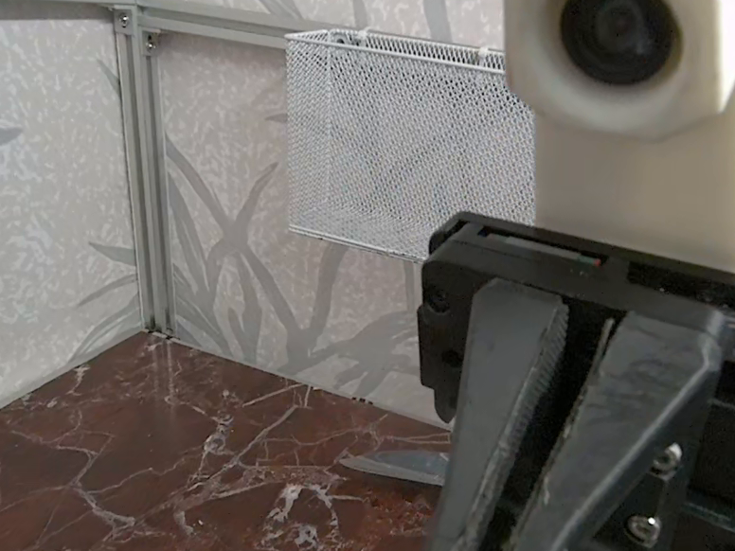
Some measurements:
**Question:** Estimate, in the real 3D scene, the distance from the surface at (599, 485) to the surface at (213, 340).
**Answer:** 85.8 cm

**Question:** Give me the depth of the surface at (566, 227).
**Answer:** 16.3 cm

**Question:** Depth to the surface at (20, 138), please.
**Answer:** 73.2 cm

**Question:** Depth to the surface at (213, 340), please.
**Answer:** 92.7 cm

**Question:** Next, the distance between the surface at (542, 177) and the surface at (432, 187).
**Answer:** 54.8 cm

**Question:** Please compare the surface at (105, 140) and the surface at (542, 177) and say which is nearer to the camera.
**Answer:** The surface at (542, 177)

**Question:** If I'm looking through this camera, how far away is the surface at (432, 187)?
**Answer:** 70.3 cm

